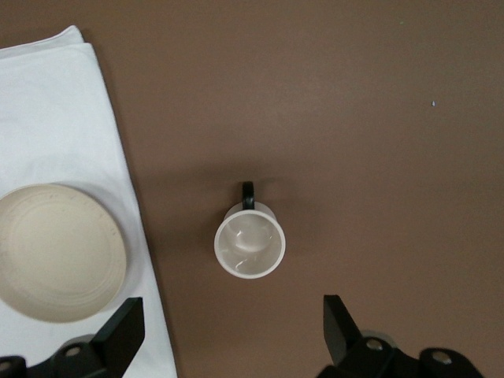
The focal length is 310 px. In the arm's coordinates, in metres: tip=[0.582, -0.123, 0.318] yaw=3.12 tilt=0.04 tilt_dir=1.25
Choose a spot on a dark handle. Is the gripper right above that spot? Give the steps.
Dark handle: pixel (247, 201)
Going straight down, the gripper lands at: (246, 203)
Error right in the picture ≈ 0.001 m
Error up in the picture ≈ 0.003 m
Picture right, in the arm's axes = (cos(yaw), sin(yaw)) = (cos(3.12), sin(3.12)) = (-1.000, 0.022)
Picture up, in the arm's axes = (-sin(yaw), cos(yaw)) = (-0.022, -1.000)
Move = error right × picture right + error up × picture up = 0.001 × (-1.000, 0.022) + 0.003 × (-0.022, -1.000) = (-0.001, -0.003) m
New position = tip + move = (0.582, -0.123) + (-0.001, -0.003) = (0.581, -0.126) m
Distance to move = √((-0.001)² + (-0.003)²) = 0.003 m
Lined up (within 0.02 m)? 0.003 < 0.02, so yes
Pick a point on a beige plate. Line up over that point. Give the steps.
Beige plate: pixel (64, 253)
Going straight down, the gripper lands at: (246, 203)
Error right in the picture ≈ -0.296 m
Error up in the picture ≈ -0.088 m
Picture right, in the arm's axes = (cos(yaw), sin(yaw)) = (cos(3.12), sin(3.12)) = (-1.000, 0.022)
Picture up, in the arm's axes = (-sin(yaw), cos(yaw)) = (-0.022, -1.000)
Move = error right × picture right + error up × picture up = -0.296 × (-1.000, 0.022) + (-0.088) × (-0.022, -1.000) = (0.298, 0.081) m
New position = tip + move = (0.582, -0.123) + (0.298, 0.081) = (0.880, -0.042) m
Distance to move = √(0.298² + 0.081²) = 0.309 m
Lined up before the move (within 0.02 m)? 0.309 ≥ 0.02, so no
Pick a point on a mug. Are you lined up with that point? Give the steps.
Mug: pixel (249, 243)
Going straight down, the gripper lands at: (246, 203)
Error right in the picture ≈ 0.002 m
Error up in the picture ≈ -0.078 m
Picture right, in the arm's axes = (cos(yaw), sin(yaw)) = (cos(3.12), sin(3.12)) = (-1.000, 0.022)
Picture up, in the arm's axes = (-sin(yaw), cos(yaw)) = (-0.022, -1.000)
Move = error right × picture right + error up × picture up = 0.002 × (-1.000, 0.022) + (-0.078) × (-0.022, -1.000) = (0.000, 0.078) m
New position = tip + move = (0.582, -0.123) + (0.000, 0.078) = (0.582, -0.045) m
Distance to move = √(0.000² + 0.078²) = 0.078 m
Lined up (within 0.02 m)? 0.078 ≥ 0.02, so no
